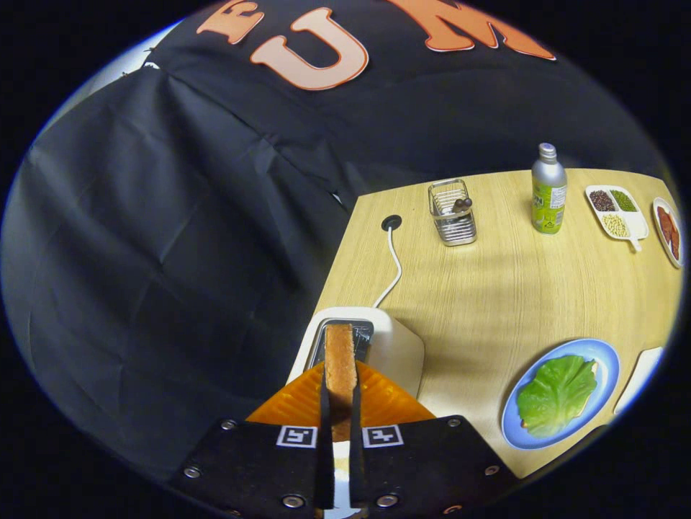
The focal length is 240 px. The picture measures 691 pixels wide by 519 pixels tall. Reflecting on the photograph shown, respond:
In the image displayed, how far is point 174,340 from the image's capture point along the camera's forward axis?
56.5 cm

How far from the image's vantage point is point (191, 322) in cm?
61.3

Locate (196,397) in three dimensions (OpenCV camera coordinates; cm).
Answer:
(-50.3, 52.6, 53.9)

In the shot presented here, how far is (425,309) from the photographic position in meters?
0.394

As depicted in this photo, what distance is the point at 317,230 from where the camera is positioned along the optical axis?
966 mm

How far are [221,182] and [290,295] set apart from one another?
553mm

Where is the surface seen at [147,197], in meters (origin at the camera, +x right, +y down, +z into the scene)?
(-0.625, -0.235, 0.528)

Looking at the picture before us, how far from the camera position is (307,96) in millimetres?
554

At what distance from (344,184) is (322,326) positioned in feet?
2.468

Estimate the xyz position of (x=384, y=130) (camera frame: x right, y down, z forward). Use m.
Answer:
(0.116, -0.444, 0.601)

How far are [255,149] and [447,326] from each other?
2.834ft

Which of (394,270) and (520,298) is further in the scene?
(394,270)

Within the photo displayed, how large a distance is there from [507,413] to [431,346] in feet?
0.613

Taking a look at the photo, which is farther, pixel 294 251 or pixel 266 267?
pixel 294 251

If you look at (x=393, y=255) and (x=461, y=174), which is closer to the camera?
(x=393, y=255)

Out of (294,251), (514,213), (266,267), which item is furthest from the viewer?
(294,251)

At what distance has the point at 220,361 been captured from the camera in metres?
0.648

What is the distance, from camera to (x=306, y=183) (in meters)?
0.879

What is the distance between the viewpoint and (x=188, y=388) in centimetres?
53.4

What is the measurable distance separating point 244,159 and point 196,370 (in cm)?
85.6

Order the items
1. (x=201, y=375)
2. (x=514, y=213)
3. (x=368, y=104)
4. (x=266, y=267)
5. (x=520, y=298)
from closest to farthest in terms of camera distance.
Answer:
(x=520, y=298) < (x=514, y=213) < (x=368, y=104) < (x=201, y=375) < (x=266, y=267)

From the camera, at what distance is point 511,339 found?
27.1cm

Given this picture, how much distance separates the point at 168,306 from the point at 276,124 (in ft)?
2.602
